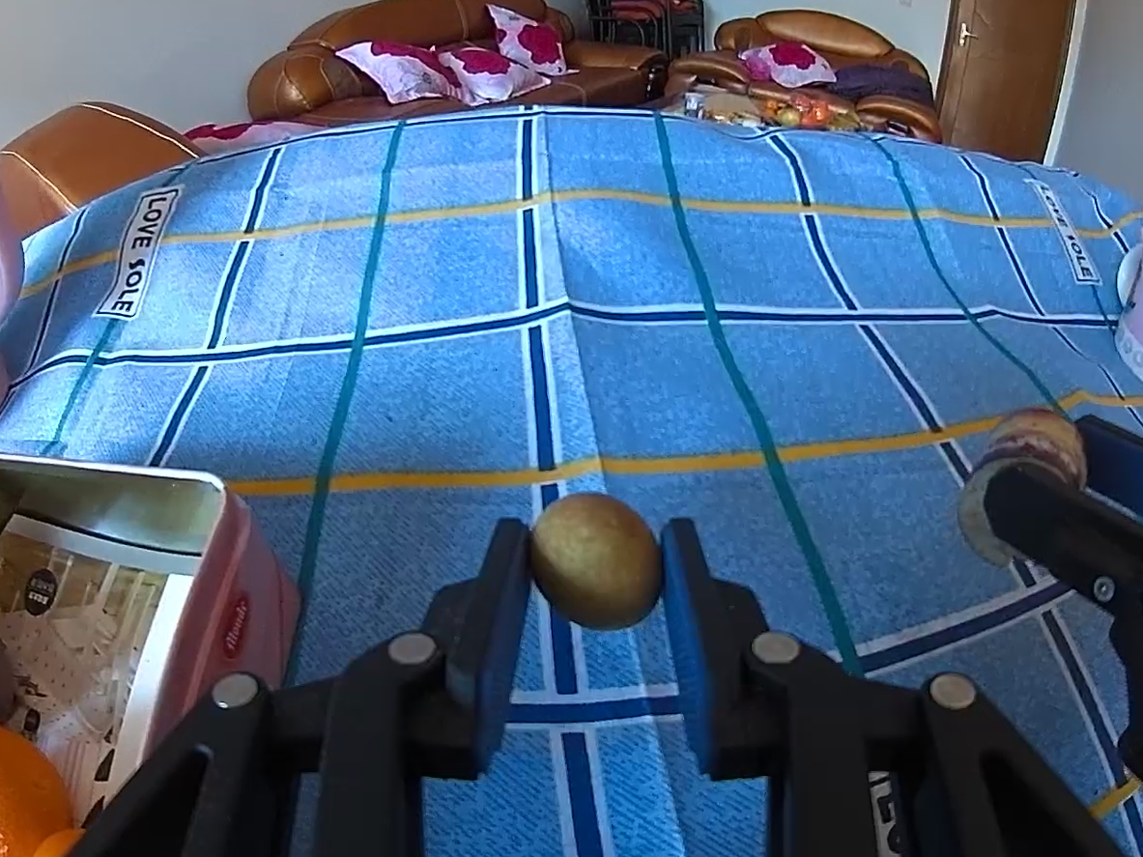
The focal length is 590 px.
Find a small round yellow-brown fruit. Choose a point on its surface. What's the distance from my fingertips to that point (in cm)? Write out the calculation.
Where the fingertips would meet: at (592, 541), depth ≈ 13.1 cm
Small round yellow-brown fruit: at (597, 573), depth ≈ 10.7 cm
Forward = object depth − fingertip depth = 10.7 − 13.1 = -2.4 cm
Right of the fingertips ≈ 0.1 cm
Down from the fingertips ≈ 0.0 cm
Straight-line distance = √(forward² + right² + down²) = √((-2.4)² + 0.1² + 0.0²) = 2.4 cm
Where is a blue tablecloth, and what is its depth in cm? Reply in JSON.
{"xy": [660, 327], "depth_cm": 24.7}
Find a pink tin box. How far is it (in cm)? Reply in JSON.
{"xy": [243, 601], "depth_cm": 11.7}
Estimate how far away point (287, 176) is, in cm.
29.4
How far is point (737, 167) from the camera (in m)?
0.314
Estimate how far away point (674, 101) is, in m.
2.680
